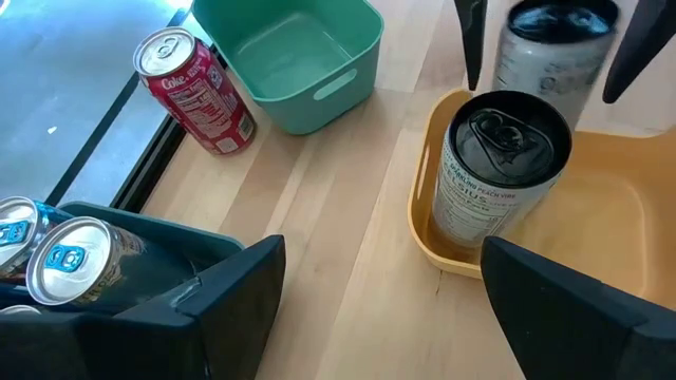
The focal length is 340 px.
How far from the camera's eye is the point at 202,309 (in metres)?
0.062

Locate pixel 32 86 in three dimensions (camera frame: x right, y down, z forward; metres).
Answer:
(-1.504, -0.524, 1.648)

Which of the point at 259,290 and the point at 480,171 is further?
the point at 480,171

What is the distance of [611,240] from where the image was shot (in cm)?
28.2

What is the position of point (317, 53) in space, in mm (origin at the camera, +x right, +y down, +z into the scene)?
(-29, -173, 420)

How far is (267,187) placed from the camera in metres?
0.358

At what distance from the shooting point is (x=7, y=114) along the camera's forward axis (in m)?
1.592

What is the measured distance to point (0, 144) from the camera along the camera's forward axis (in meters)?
1.520

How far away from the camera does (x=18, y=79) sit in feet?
5.516

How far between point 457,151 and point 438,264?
0.352 ft

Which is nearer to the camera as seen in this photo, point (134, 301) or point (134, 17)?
point (134, 301)

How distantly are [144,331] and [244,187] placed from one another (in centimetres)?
32.6

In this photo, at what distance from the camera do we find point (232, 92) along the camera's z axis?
331mm

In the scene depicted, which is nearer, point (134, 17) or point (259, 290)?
point (259, 290)

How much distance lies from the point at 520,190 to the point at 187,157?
35.0 centimetres

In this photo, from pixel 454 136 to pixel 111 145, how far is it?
165.2cm

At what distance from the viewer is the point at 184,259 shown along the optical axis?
0.919 ft
